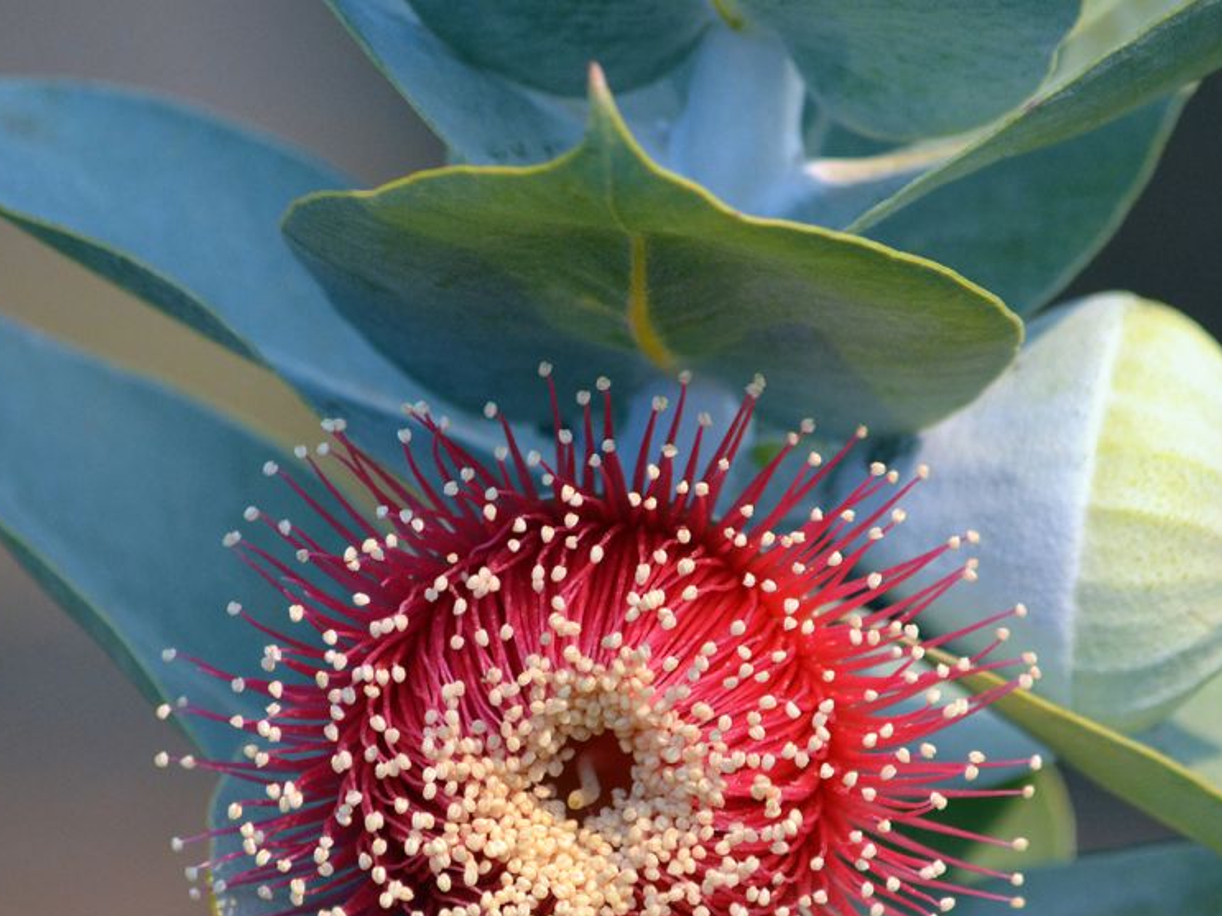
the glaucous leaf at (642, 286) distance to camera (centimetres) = 23.9
